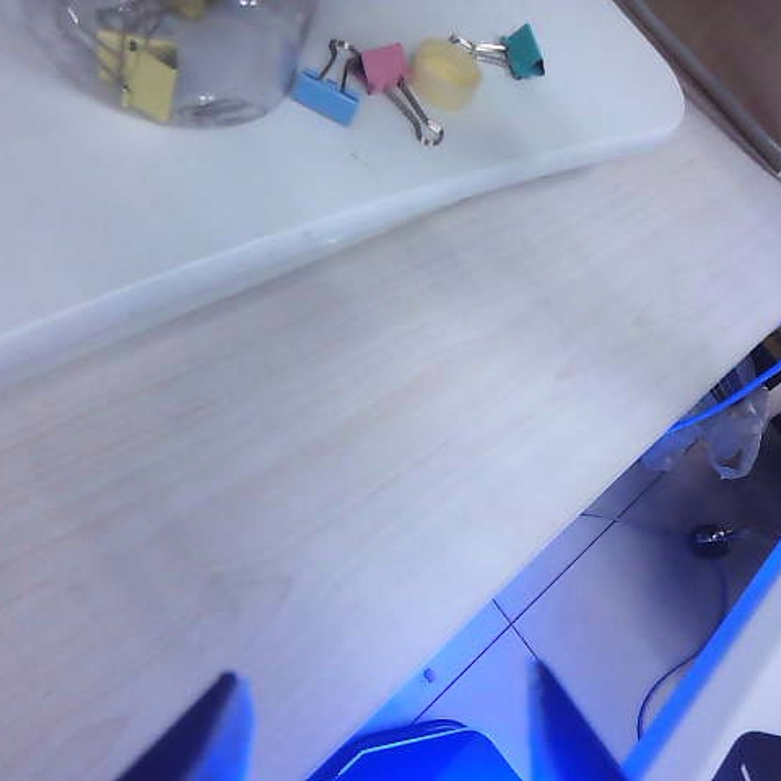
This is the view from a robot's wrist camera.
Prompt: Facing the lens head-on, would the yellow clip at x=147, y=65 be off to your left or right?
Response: Right.

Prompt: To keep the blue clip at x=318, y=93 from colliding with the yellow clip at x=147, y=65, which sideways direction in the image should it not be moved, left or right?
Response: Left.

